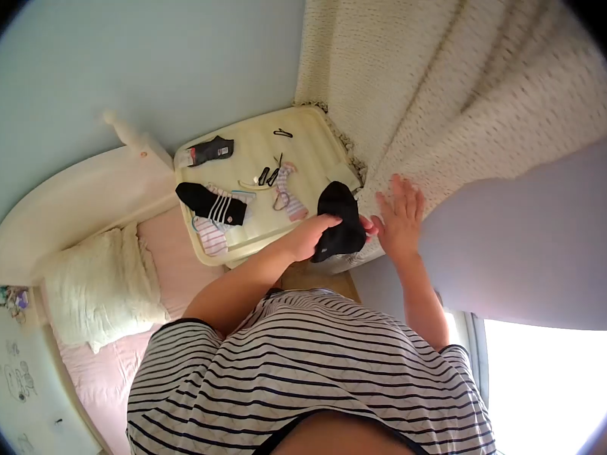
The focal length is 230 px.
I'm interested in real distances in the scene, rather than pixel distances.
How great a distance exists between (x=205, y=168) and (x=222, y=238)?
0.248m

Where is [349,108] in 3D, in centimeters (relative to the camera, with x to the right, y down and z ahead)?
(13.0, -33.7, 58.7)

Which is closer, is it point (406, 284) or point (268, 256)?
point (268, 256)

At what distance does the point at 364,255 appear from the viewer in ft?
2.028

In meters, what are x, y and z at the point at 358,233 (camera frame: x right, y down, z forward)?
(0.084, 0.009, 0.350)

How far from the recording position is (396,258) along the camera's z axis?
0.405 meters

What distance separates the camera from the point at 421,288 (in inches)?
14.47

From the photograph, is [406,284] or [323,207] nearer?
[323,207]

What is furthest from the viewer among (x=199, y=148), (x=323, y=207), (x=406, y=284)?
(x=199, y=148)

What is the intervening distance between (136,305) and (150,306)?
80 millimetres

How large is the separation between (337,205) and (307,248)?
0.079m

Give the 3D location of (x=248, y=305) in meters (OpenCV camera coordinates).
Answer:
(-0.089, 0.126, 0.356)

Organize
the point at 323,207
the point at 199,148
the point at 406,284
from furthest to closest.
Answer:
the point at 199,148
the point at 406,284
the point at 323,207

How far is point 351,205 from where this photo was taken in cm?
33.4

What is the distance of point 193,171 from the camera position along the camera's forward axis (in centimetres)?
69.9

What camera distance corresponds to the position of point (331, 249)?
37.3cm

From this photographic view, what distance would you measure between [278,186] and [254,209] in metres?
0.102

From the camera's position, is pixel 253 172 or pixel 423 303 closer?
pixel 423 303

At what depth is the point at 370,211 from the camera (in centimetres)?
51.3

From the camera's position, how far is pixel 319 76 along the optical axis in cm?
60.5

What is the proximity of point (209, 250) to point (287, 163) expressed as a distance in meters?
0.357

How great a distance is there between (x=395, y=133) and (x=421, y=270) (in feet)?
0.829

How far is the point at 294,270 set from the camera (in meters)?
1.252
